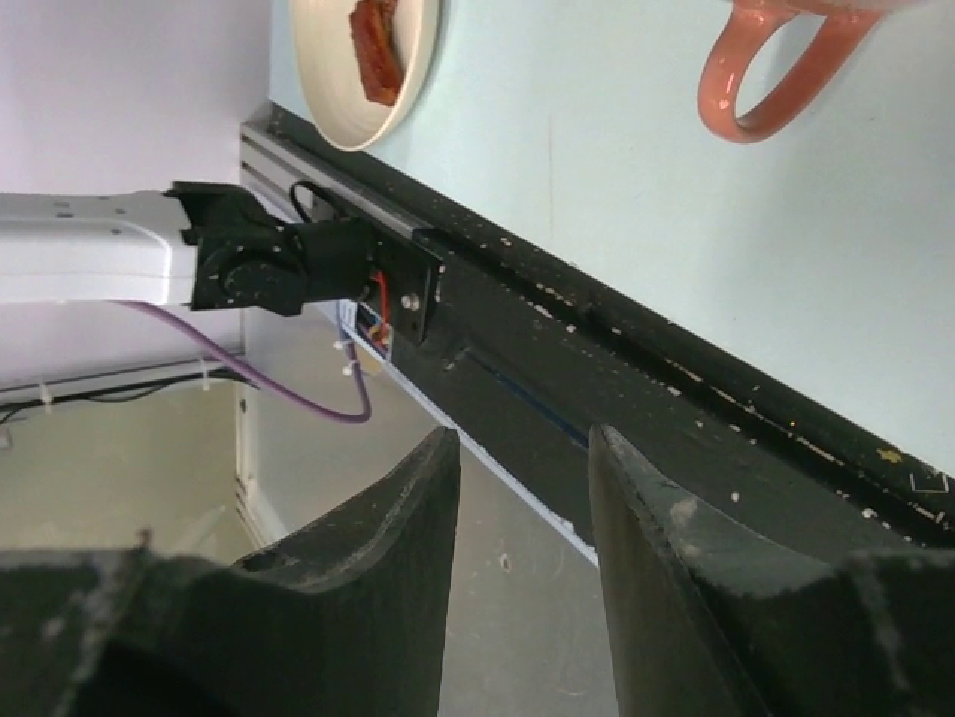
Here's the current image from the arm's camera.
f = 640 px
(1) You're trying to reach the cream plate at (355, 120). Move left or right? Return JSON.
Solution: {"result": "left"}
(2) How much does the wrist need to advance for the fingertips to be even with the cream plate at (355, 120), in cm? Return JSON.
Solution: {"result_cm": 38.3}
